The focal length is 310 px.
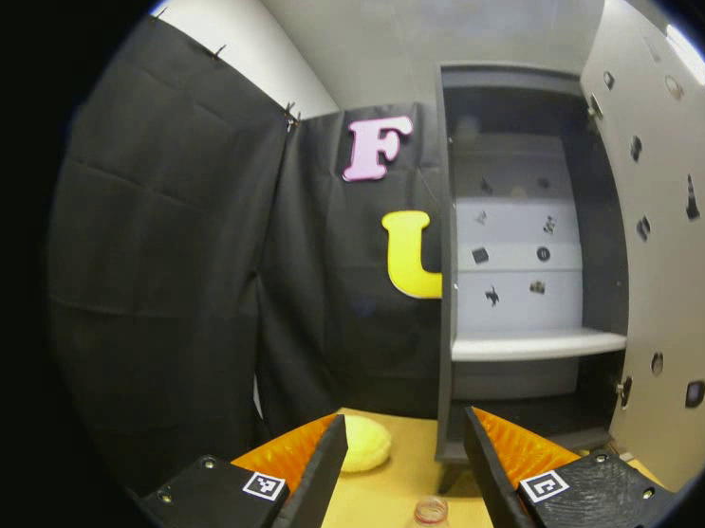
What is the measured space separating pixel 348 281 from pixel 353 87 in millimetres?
3107

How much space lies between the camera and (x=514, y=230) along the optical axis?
27.94 inches

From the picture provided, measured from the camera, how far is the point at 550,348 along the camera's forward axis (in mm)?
388

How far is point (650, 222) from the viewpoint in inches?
11.75

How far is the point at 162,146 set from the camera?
85.4cm

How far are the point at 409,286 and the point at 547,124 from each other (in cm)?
71.5

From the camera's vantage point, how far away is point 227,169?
3.714 ft

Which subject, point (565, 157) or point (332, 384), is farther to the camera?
point (332, 384)

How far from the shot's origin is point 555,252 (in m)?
0.664

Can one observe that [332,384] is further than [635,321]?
Yes

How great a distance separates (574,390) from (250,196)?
4.683ft

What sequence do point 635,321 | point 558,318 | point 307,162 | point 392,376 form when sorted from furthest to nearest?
point 307,162 > point 392,376 > point 558,318 > point 635,321

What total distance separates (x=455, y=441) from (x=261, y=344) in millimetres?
877

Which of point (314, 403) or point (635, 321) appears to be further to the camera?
point (314, 403)

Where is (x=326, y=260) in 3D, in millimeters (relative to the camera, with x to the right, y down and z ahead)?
(-93, -15, 1082)

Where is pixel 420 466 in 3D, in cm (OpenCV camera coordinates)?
(13.8, 55.4, 55.4)

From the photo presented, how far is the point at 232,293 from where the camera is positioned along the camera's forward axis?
1100 mm

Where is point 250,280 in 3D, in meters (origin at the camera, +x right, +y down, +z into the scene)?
(-0.419, 0.072, 1.176)

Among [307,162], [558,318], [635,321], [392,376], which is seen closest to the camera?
[635,321]

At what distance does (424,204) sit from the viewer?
3.235 feet

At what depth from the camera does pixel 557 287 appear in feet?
2.145

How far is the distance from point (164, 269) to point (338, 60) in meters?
3.038

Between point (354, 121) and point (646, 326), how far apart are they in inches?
54.67
